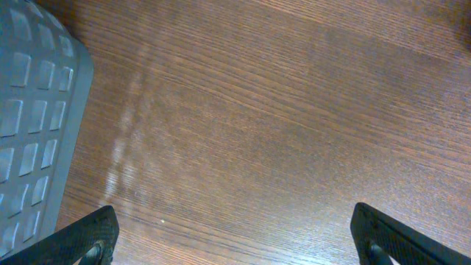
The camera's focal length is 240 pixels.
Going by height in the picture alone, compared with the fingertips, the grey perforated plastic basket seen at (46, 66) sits higher.
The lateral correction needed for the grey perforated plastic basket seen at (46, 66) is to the left.
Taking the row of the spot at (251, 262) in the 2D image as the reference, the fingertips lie above it.
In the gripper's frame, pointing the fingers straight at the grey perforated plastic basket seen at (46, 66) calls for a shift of 15 centimetres left and 4 centimetres up.
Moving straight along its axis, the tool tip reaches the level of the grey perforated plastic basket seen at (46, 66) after 12 centimetres.
